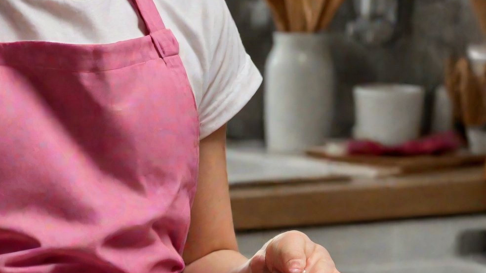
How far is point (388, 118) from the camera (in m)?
2.64
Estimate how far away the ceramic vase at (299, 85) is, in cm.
273.8
